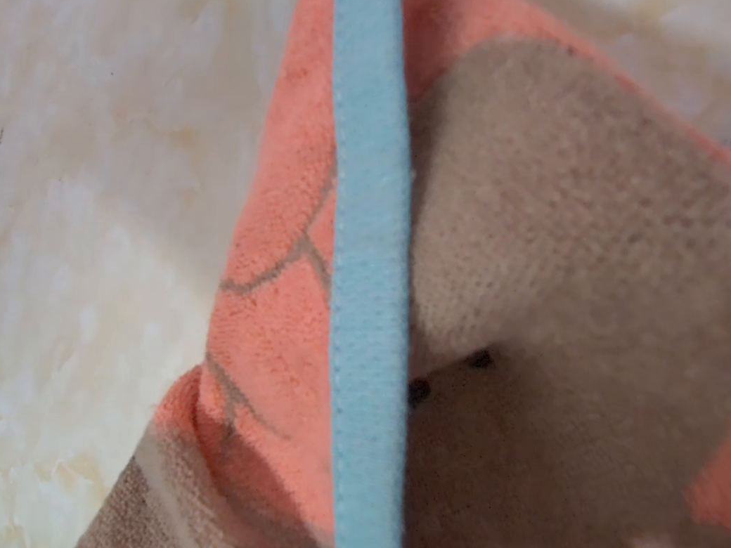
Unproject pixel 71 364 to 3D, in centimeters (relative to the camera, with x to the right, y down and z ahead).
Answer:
(-12.8, 3.8, 20.2)

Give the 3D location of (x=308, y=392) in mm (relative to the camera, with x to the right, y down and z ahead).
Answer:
(-12, 23, 96)

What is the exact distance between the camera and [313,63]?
10.5 cm

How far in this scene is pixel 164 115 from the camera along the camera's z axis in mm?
208

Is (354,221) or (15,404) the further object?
(15,404)

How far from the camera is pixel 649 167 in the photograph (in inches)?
2.81

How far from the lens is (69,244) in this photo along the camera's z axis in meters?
0.23

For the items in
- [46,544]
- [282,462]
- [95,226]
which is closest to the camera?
[282,462]

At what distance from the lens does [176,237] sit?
0.18 m

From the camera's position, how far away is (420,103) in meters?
0.09

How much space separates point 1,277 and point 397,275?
27.2 centimetres

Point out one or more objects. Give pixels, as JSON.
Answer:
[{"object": "smooth woven blue edge band", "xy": [369, 263]}]

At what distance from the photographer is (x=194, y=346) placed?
16.4 centimetres

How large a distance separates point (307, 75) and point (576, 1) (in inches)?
2.73

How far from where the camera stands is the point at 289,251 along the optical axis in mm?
101

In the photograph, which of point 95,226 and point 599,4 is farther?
point 95,226

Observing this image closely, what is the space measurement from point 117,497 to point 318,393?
0.07 m
